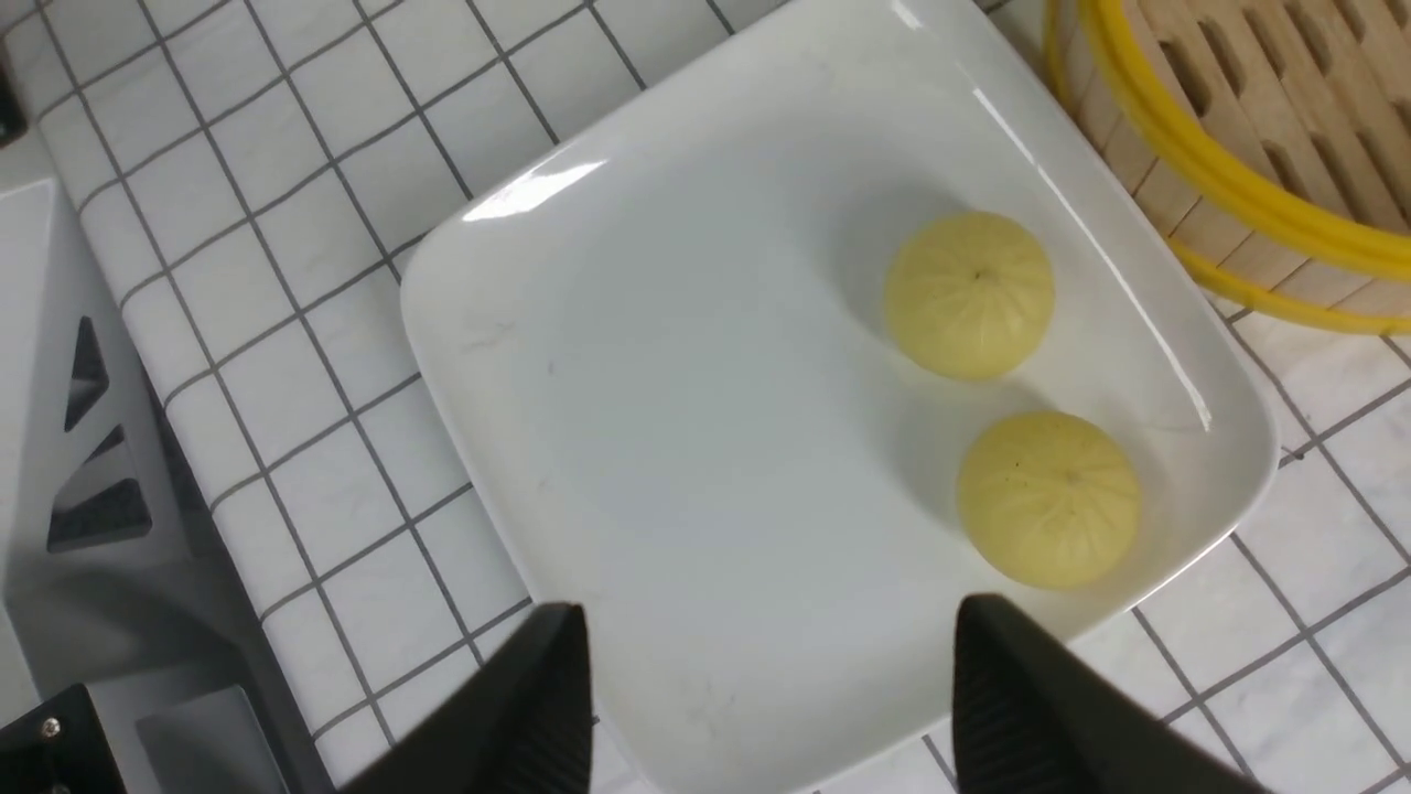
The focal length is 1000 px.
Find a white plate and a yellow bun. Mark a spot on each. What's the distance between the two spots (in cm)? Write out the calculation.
White plate: pixel (708, 437), depth ≈ 36.4 cm
Yellow bun: pixel (1045, 483), depth ≈ 30.1 cm
Gap across the image ≈ 10.3 cm
Depth gap = 36.4 − 30.1 = 6.3 cm
Distance = √(gap across the image² + depth gap²) = √(10.3² + 6.3²) = 12.1 cm
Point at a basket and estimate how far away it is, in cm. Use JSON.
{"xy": [1237, 97], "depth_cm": 33.8}
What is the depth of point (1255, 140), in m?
0.33
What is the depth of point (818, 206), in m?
0.37
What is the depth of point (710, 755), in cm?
33.7
